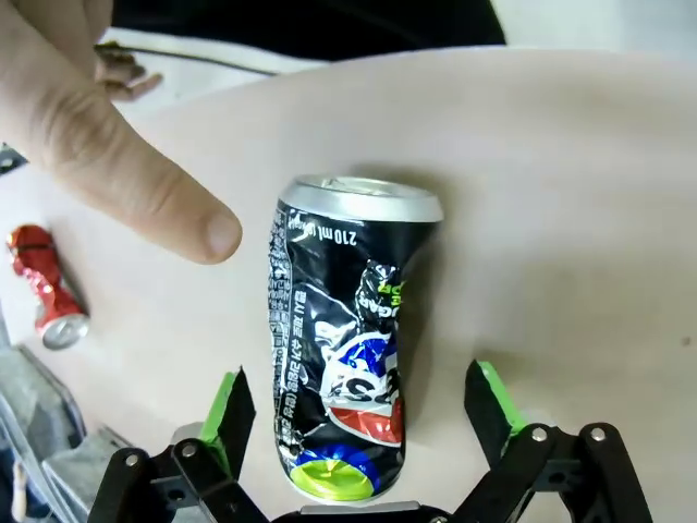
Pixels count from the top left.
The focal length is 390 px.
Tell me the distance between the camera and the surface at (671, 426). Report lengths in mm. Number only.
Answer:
104
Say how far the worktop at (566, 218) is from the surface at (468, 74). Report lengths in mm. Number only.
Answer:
57
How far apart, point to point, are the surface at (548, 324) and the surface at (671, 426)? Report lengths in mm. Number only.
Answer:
68
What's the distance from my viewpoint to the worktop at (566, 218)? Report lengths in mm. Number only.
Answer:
114
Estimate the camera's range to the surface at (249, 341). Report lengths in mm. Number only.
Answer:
197
